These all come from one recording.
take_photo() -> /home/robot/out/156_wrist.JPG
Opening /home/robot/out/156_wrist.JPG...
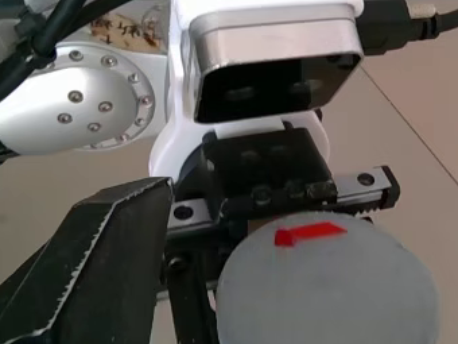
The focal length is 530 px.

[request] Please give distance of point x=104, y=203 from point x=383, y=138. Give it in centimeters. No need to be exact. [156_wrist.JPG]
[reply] 43 cm
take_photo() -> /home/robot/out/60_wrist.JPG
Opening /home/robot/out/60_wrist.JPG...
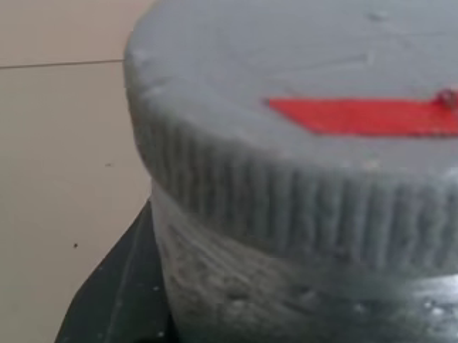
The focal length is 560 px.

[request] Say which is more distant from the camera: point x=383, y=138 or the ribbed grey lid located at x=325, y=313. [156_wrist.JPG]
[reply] point x=383, y=138
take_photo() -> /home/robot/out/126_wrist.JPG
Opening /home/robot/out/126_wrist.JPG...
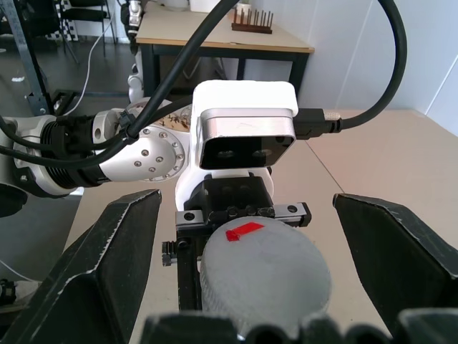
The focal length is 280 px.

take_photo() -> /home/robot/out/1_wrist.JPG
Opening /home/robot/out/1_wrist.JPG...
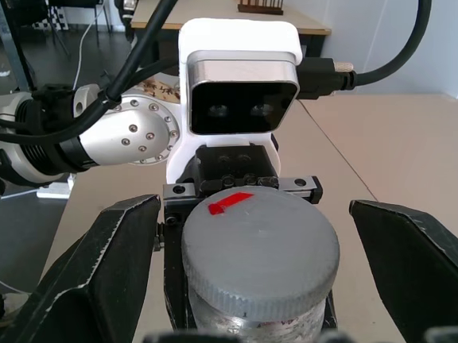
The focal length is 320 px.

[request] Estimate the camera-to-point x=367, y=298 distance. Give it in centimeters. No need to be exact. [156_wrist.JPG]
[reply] 11 cm
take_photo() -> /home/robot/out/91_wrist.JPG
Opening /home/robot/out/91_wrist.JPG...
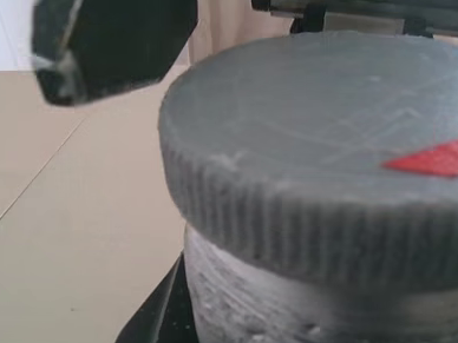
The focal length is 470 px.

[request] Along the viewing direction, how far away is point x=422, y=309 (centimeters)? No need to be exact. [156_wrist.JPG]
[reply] 11 cm
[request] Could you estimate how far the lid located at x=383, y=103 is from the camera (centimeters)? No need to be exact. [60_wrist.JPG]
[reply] 5 cm
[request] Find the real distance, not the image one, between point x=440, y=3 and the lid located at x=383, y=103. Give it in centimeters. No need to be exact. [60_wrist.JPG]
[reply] 2 cm
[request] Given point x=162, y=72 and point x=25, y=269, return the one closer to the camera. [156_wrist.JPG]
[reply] point x=25, y=269
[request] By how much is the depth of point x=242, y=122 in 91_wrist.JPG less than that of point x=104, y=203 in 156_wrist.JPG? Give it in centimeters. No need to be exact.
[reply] 2 cm
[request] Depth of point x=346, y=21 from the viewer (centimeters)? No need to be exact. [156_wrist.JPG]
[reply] 13 cm
